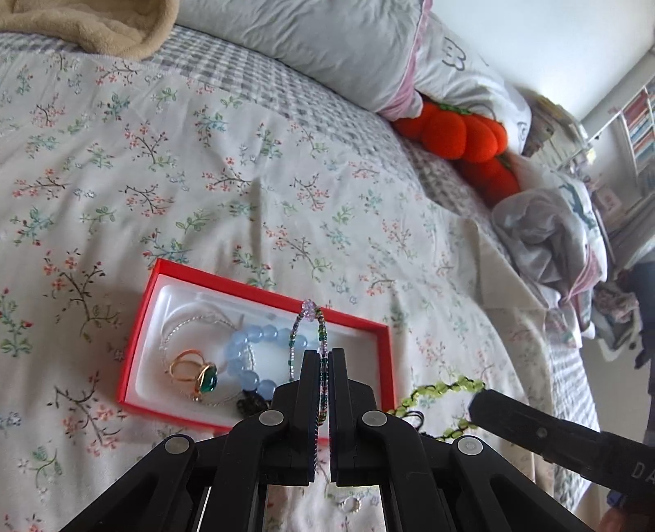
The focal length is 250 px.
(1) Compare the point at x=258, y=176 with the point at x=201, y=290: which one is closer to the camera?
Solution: the point at x=201, y=290
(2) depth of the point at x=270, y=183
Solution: about 14.0 inches
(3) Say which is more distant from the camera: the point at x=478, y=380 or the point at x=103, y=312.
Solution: the point at x=478, y=380
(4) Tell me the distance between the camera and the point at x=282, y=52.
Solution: about 19.4 inches
